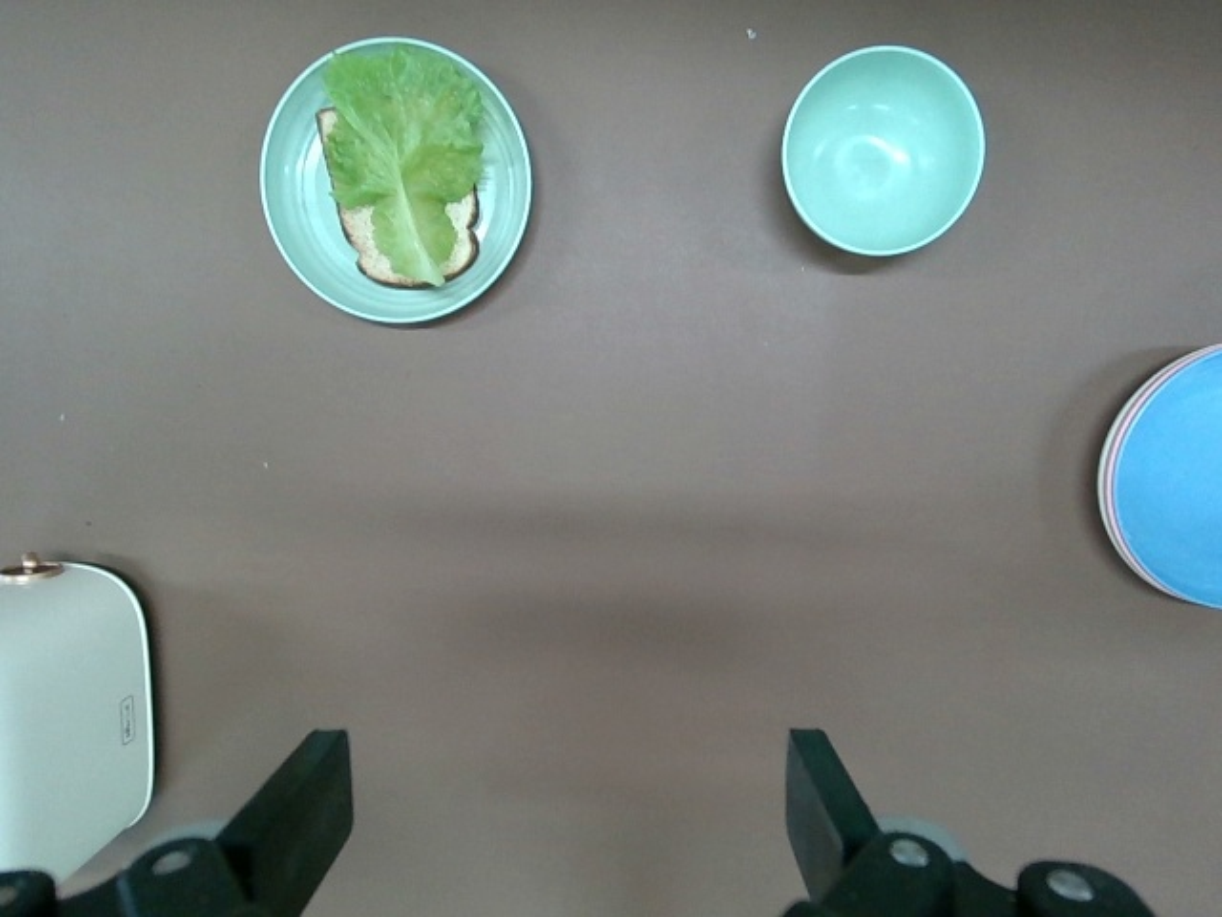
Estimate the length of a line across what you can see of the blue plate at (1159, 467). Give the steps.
True span ≈ 16.1 cm
Edge pixels: (1160, 371), (1160, 589)
Apparent span = 589 − 371 = 218 px
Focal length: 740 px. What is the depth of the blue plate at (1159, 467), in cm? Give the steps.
Depth = focal length × true span / apparent span = 740 × 16.1 / 218 = 54.7 cm
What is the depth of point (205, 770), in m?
0.63
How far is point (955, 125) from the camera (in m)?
0.50
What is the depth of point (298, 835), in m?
0.13
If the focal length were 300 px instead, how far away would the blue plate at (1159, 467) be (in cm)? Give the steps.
Depth = focal length × true span / apparent span = 300 × 16.1 / 218 = 22.2 cm
